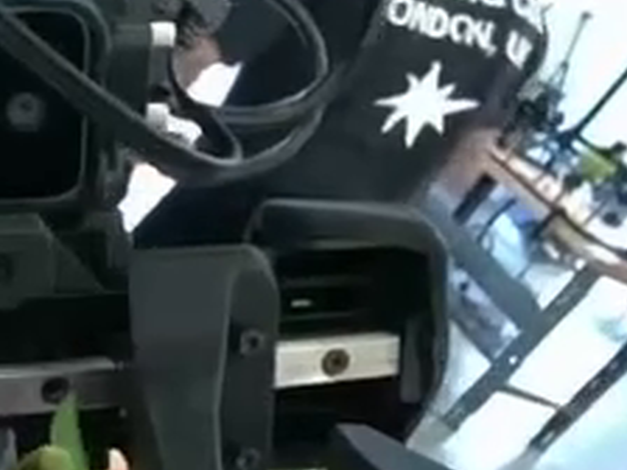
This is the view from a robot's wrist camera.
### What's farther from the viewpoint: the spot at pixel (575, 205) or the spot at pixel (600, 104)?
spot at pixel (600, 104)

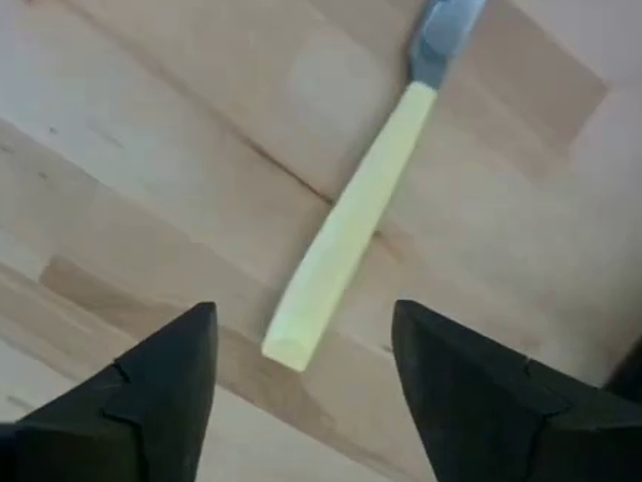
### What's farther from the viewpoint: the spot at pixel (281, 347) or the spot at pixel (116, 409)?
spot at pixel (281, 347)

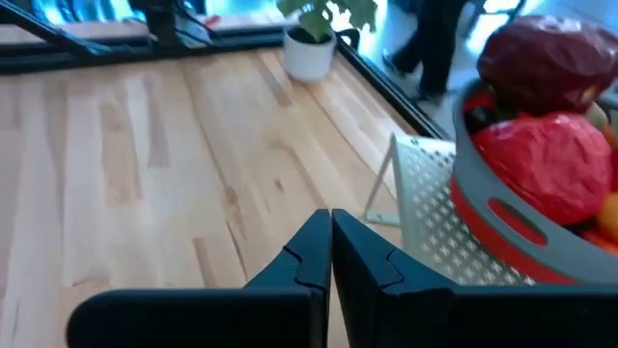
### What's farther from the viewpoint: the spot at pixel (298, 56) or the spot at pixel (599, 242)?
spot at pixel (298, 56)

